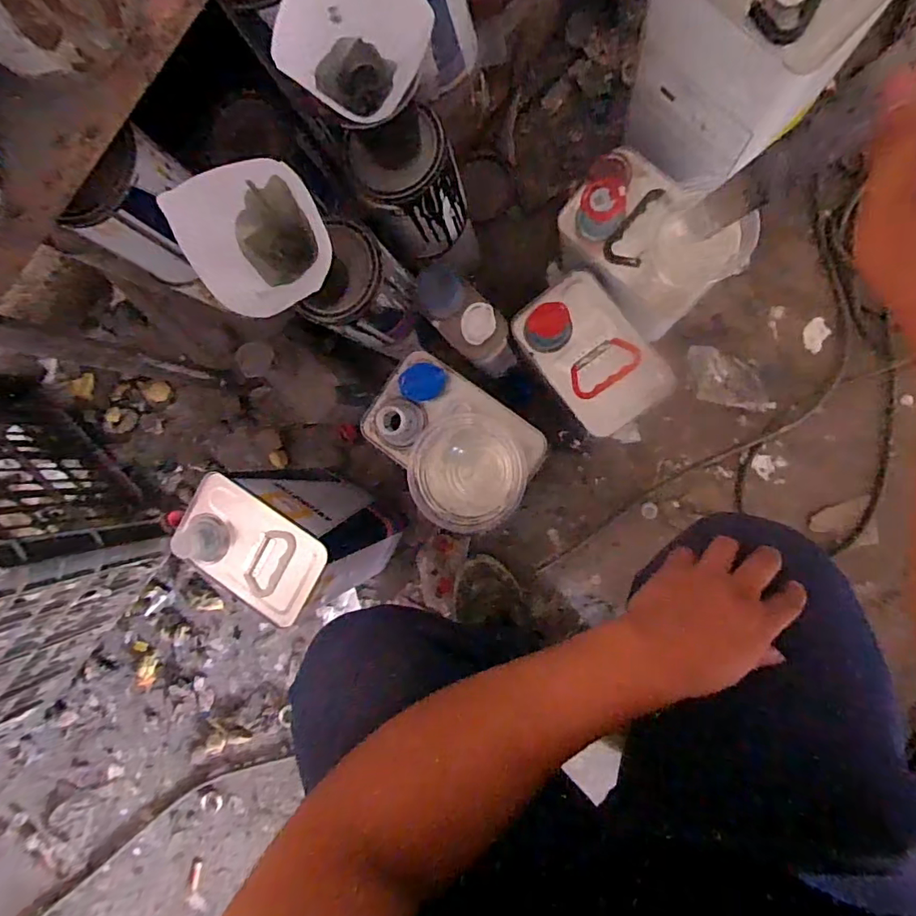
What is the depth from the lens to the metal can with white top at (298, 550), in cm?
65.4
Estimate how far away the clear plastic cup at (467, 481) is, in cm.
44.4
